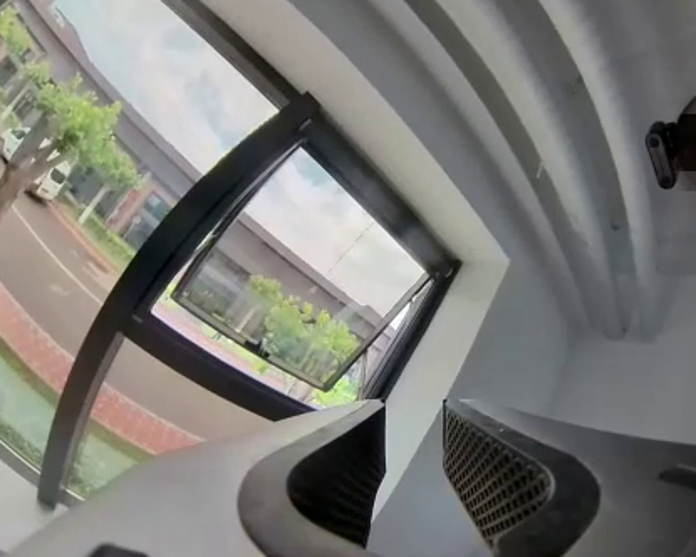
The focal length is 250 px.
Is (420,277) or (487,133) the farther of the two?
(420,277)

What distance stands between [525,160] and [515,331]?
65.1 centimetres

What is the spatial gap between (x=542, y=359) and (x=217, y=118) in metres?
1.649

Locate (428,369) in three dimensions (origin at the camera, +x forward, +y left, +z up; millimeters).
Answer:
(807, -265, -318)

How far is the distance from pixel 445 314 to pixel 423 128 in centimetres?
66.0

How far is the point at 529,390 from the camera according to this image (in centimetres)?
91.5

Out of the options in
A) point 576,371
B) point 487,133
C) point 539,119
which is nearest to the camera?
point 539,119

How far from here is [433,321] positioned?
0.948m

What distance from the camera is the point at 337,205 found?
92.1 centimetres

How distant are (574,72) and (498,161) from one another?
14.98 inches

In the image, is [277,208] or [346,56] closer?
[346,56]

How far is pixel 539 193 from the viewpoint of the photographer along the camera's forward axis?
71.4cm

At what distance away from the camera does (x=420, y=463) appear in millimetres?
638

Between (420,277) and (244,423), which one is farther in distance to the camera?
(420,277)

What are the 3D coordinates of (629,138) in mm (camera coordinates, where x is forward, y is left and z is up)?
(349, -702, 386)

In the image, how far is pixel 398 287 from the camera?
107.4 cm

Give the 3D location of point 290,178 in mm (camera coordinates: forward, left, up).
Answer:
(855, 203, 338)

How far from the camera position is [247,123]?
29.18 inches

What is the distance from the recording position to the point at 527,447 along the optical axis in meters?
0.052

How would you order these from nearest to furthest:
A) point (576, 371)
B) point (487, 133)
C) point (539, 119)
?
point (539, 119), point (487, 133), point (576, 371)

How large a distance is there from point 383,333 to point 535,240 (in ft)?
2.586

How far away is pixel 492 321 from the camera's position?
766 mm

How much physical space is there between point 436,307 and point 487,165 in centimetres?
58.5
